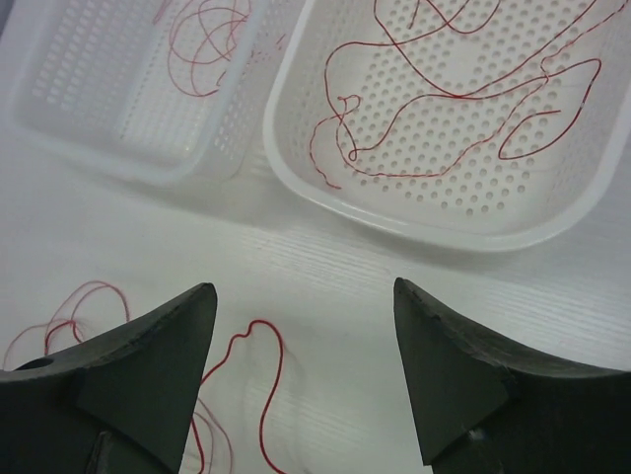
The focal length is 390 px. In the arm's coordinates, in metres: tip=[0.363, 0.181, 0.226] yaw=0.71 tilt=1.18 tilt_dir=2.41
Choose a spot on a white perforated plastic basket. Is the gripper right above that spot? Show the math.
White perforated plastic basket: pixel (487, 202)
Where the gripper would land: (387, 323)
Gap right in the image ≈ 0.089 m
Gap up in the image ≈ 0.093 m
Image right, in the arm's axes = (cos(yaw), sin(yaw)) = (cos(0.71), sin(0.71)) = (0.758, 0.652)
Image up, in the arm's axes = (-sin(yaw), cos(yaw)) = (-0.652, 0.758)
Move = gap right · image right + gap up · image up = 0.089 · (0.758, 0.652) + 0.093 · (-0.652, 0.758) = (0.007, 0.129) m
Target = tip + move = (0.363, 0.181) + (0.007, 0.129) = (0.370, 0.310) m
Length of the move = √(0.007² + 0.129²) = 0.129 m
Lined up (within 0.02 m)? 0.129 ≥ 0.02, so no
